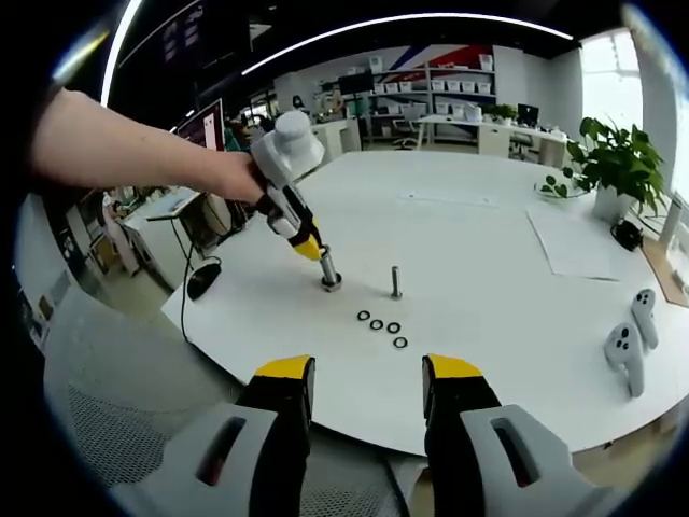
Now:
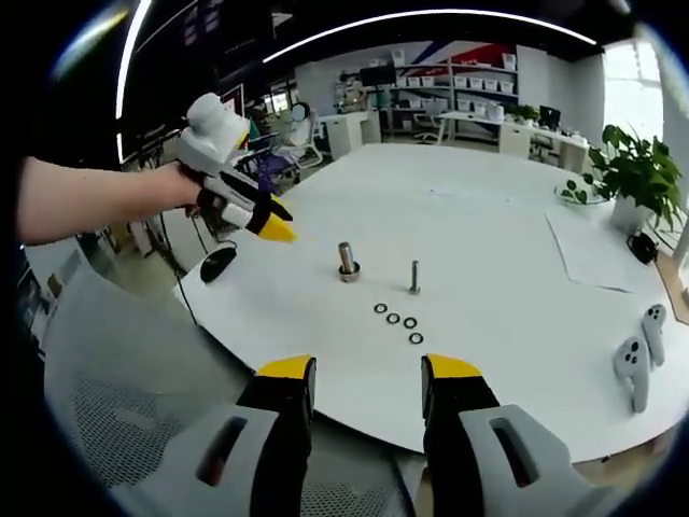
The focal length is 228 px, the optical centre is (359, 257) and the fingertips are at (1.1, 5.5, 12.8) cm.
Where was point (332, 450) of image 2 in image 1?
[325, 455]
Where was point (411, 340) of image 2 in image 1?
[396, 345]
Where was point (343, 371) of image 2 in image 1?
[335, 377]
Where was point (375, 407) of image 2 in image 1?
[365, 412]
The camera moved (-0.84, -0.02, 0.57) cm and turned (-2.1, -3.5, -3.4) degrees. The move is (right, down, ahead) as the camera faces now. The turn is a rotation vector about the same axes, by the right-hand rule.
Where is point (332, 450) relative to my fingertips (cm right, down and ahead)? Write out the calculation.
In image 1: (325, 455)
Lens distortion: too large to triangulate
Depth by eye ≈ 18.2 cm
Right of the camera ≈ -3.0 cm
Down from the camera ≈ 21.2 cm
From the fingertips = (right, down, depth) − fingertips = (-3.0, 21.2, 18.2) − (1.1, 5.5, 12.8) = (-4.1, 15.7, 5.4) cm
Is that point where the fingertips would close? no
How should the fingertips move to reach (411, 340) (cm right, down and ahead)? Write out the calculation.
In image 1: (396, 345)
Lens distortion: small
Without the rotation = (396, 345) rotated by (2.1, 3.5, 3.4) degrees = (405, 339)
Parallax in x = 405 − 411 = -6 px, too small to triangulate
Depth by eye ≈ 27.6 cm
Right of the camera ≈ 6.8 cm
Down from the camera ≈ 10.8 cm
From the fingertips = (right, down, depth) − fingertips = (6.8, 10.8, 27.6) − (1.1, 5.5, 12.8) = (5.7, 5.3, 14.8) cm
Is that point where the fingertips would close? no
